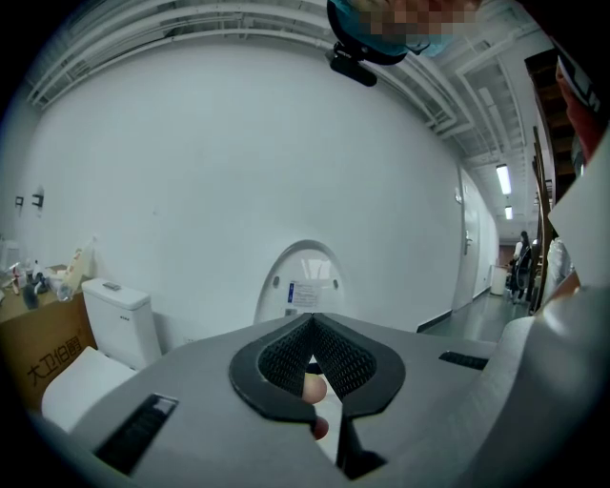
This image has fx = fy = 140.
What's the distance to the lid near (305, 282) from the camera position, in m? 0.583 m
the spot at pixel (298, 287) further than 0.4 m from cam yep
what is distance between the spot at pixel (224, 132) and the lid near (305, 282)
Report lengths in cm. 78.9 cm
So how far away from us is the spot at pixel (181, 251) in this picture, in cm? 49.7 cm
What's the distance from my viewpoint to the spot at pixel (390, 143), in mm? 826 mm
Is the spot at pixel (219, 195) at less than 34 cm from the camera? nope
